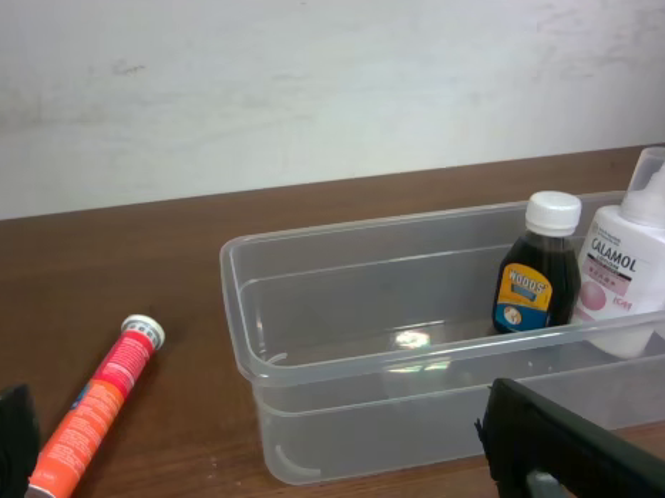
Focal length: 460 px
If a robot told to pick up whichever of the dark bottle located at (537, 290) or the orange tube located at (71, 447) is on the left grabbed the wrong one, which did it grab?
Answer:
The dark bottle.
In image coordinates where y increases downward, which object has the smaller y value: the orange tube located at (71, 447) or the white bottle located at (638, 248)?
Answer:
The white bottle.
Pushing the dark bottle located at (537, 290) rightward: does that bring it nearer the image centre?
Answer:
No.
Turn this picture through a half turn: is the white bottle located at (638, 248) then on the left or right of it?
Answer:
Left.
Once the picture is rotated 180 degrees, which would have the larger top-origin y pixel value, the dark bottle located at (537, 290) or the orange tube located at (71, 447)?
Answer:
The dark bottle.
